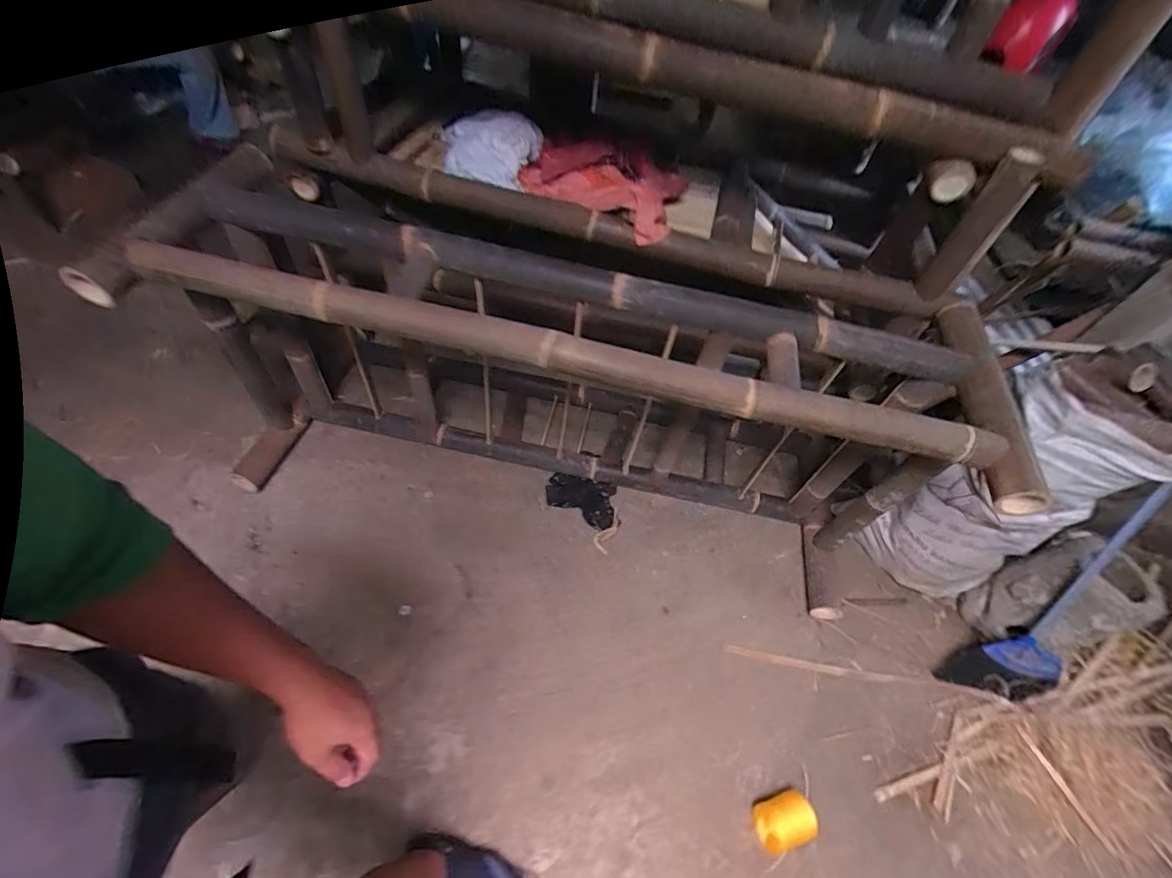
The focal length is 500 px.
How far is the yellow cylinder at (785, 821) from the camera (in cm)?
111.4
